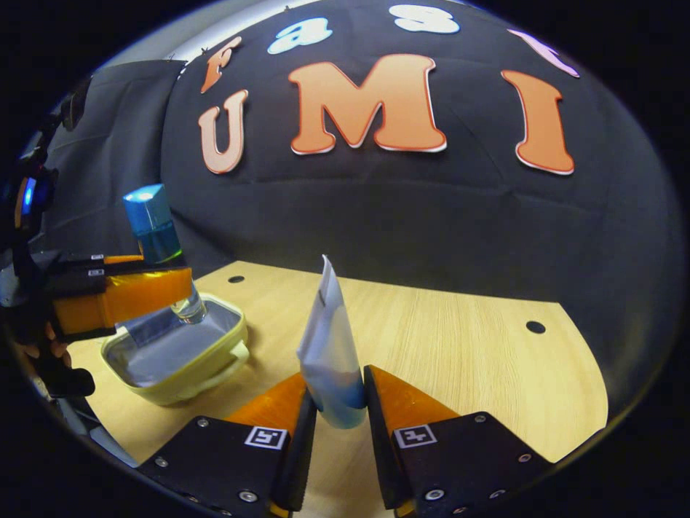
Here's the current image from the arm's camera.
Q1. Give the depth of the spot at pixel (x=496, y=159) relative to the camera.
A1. The spot at pixel (x=496, y=159) sits about 35.4 centimetres away.

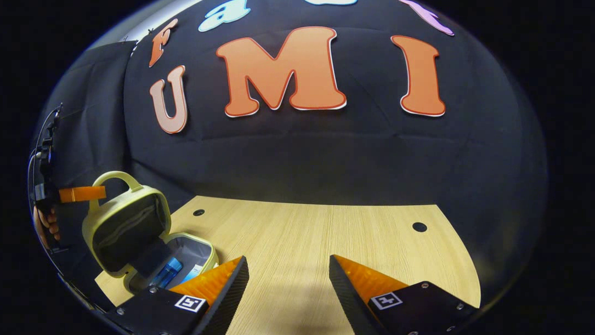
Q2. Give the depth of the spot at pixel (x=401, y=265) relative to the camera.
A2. The spot at pixel (x=401, y=265) sits about 32.4 centimetres away.

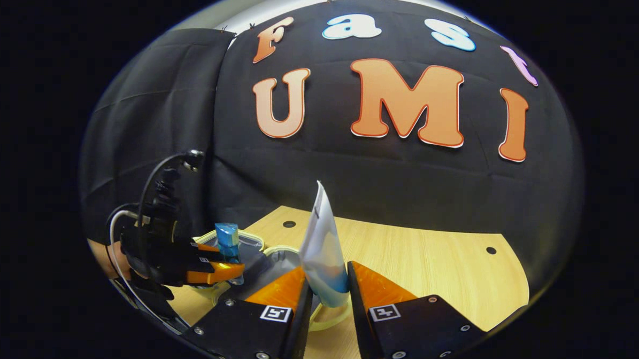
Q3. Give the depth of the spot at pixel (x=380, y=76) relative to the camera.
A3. The spot at pixel (x=380, y=76) sits about 40.9 centimetres away.

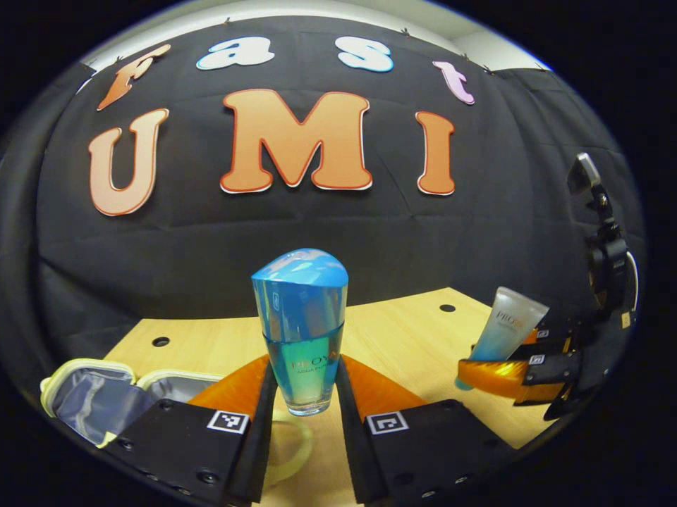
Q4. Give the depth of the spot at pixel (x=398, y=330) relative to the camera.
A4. The spot at pixel (x=398, y=330) sits about 55.8 centimetres away.

